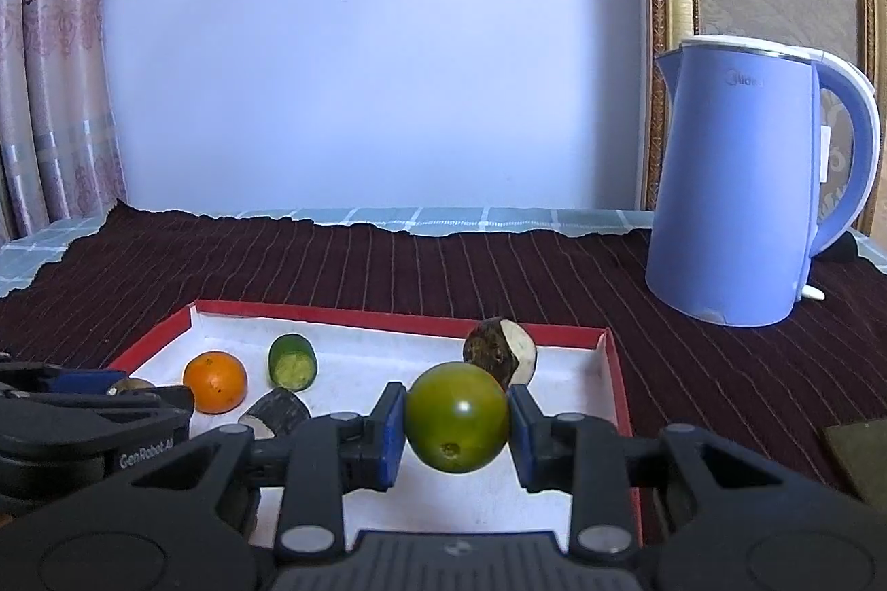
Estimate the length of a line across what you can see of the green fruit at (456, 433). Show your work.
Actual size: about 2.9 cm
Endpoints: (456, 362), (456, 473)
Size in pixels = 473 - 362 = 111 px
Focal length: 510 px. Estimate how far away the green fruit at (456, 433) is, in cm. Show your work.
Distance = focal length * actual size / size in pixels = 510 * 2.9 / 111 = 13.3 cm
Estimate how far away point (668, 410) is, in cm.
28.2
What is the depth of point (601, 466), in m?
0.076
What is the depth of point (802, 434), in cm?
24.3
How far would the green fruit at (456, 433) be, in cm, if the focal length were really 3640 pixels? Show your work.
Distance = focal length * actual size / size in pixels = 3640 * 2.9 / 111 = 95.1 cm
